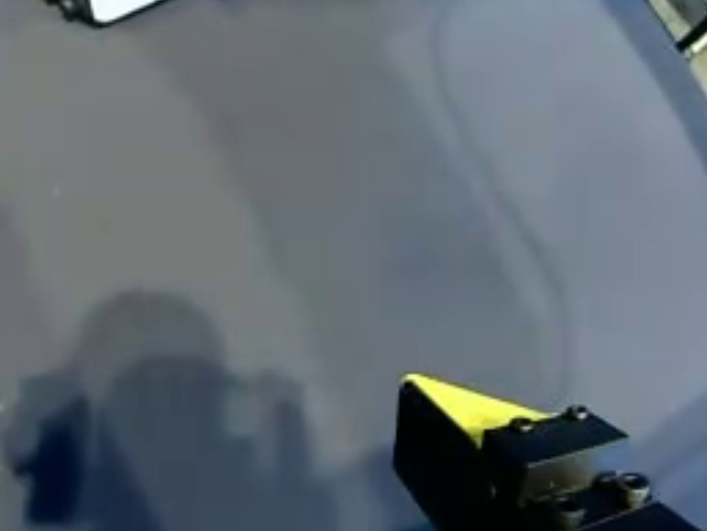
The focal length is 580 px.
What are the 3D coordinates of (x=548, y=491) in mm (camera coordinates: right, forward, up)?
(30, 78, -33)

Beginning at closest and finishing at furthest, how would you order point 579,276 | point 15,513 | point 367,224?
1. point 15,513
2. point 367,224
3. point 579,276

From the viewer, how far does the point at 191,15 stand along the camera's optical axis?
0.293m

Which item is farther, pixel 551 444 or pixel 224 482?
pixel 224 482

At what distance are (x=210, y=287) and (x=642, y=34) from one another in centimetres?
38.8

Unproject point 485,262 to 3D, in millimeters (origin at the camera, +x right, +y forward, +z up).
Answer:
(72, 313, 0)

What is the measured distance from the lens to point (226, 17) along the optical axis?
0.299m

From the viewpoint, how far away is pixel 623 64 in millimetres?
389

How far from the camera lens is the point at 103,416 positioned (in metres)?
0.238

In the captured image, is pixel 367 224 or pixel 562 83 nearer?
pixel 367 224

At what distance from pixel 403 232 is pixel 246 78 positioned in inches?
4.57

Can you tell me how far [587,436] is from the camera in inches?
3.30

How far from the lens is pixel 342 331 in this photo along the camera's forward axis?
28.0cm

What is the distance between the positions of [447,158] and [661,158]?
18.6cm

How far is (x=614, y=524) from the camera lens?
67mm

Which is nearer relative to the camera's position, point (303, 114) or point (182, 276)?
point (182, 276)

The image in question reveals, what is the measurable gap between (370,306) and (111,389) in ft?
0.420

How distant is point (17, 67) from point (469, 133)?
25.6 cm

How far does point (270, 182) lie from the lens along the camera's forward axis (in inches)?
11.22

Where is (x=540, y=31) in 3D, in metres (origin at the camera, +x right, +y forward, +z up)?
(0.138, 0.368, 0.152)

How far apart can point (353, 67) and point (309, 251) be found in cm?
11.0

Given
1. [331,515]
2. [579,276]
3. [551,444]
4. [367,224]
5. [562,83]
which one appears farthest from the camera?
[562,83]

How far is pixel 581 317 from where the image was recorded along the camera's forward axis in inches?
12.82
